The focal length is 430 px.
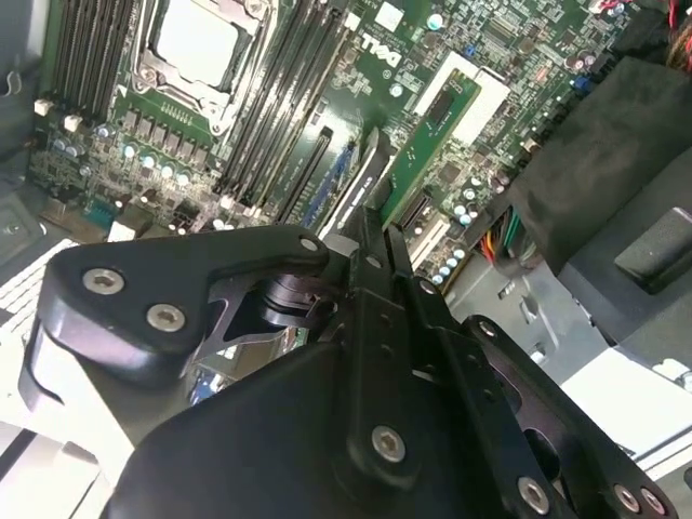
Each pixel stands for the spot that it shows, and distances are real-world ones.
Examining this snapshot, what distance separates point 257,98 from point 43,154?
0.571ft

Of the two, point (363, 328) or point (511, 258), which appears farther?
point (511, 258)

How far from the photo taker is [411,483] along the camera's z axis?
0.204 ft

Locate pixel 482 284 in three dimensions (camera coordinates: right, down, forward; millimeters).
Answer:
(97, 20, 300)

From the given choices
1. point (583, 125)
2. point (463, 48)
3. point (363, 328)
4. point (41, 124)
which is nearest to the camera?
point (363, 328)

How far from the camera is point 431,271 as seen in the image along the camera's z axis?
1.112ft

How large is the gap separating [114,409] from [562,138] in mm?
254

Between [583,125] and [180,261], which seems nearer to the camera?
[180,261]

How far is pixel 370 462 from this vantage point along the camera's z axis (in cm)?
6.1

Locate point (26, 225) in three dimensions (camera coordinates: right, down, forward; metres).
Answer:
(-0.214, -0.021, 0.285)

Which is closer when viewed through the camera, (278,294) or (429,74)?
(278,294)

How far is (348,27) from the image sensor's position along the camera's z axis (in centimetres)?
23.9

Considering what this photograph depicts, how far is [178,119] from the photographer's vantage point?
0.962 ft

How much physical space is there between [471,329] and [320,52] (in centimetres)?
20.8

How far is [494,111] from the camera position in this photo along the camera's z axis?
272mm

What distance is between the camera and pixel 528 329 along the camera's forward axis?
0.23m

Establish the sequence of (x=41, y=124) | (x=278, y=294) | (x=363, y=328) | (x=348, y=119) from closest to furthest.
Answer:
(x=363, y=328)
(x=278, y=294)
(x=348, y=119)
(x=41, y=124)

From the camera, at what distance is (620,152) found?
0.644 feet

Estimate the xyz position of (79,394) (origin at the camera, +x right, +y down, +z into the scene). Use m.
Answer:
(-0.045, 0.023, 0.071)

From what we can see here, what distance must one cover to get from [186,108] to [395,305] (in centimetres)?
24.5

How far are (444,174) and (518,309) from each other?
10.4 centimetres

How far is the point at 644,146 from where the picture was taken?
0.19 meters

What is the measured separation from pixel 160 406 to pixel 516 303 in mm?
229
